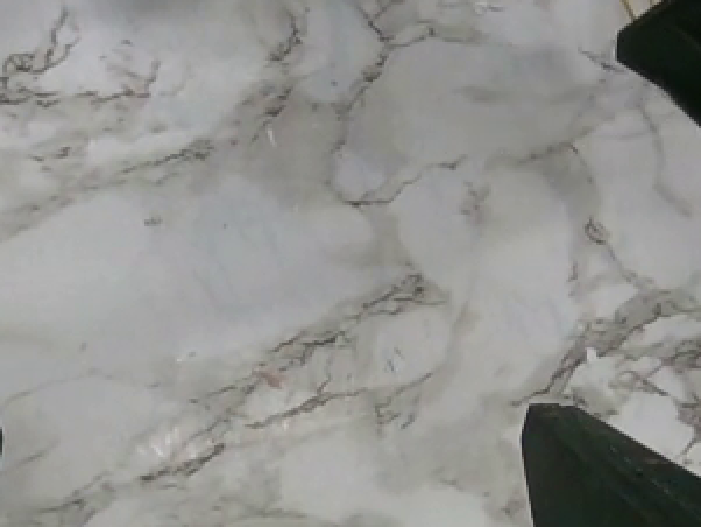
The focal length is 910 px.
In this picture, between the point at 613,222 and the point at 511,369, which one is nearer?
the point at 511,369

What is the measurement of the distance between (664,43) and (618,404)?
0.152m

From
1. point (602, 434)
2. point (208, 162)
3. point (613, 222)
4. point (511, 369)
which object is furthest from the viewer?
point (613, 222)

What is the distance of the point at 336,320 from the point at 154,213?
7.6 cm

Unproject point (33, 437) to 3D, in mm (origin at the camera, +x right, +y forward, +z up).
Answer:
(-99, 277, -54)

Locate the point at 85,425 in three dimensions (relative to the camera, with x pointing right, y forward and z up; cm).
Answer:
(-8.5, 28.5, -5.2)

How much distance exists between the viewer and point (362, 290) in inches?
13.09

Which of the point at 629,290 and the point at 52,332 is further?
the point at 629,290

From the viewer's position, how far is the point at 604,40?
1.267ft

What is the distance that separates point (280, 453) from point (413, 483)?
57mm

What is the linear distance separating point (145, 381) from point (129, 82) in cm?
9.6

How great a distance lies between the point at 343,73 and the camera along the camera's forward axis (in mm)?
329

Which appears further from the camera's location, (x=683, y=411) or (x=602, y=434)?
(x=683, y=411)

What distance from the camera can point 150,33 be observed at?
296 millimetres

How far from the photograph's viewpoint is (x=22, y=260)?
0.905 feet

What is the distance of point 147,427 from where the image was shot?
0.966ft

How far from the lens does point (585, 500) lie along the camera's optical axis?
118 mm

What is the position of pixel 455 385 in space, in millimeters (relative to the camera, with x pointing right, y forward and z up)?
(40, 352, -47)

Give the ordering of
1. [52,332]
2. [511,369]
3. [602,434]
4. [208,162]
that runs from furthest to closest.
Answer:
[511,369] > [208,162] > [52,332] > [602,434]

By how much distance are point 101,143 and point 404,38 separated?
0.393 feet

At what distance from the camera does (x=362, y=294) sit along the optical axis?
332 mm

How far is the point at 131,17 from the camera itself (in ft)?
0.961

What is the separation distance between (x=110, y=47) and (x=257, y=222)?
0.074 metres
